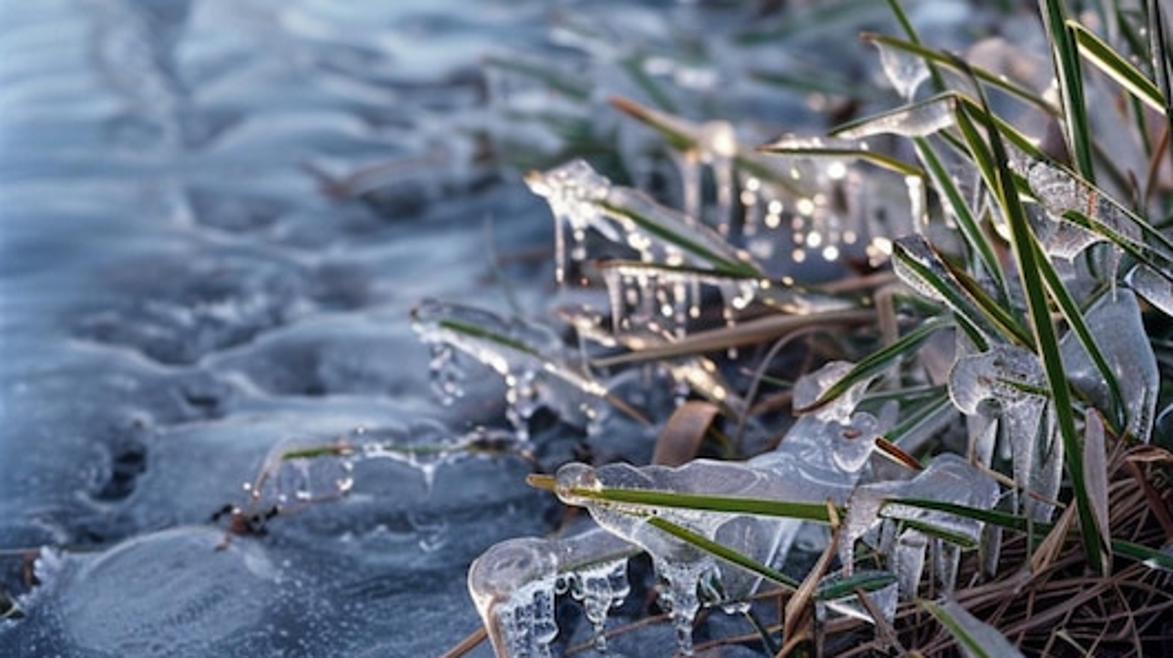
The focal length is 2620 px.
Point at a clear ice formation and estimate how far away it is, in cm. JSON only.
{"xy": [794, 477], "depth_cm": 54.6}
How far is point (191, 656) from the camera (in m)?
0.571
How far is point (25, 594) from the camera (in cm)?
59.1
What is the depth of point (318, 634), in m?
0.578
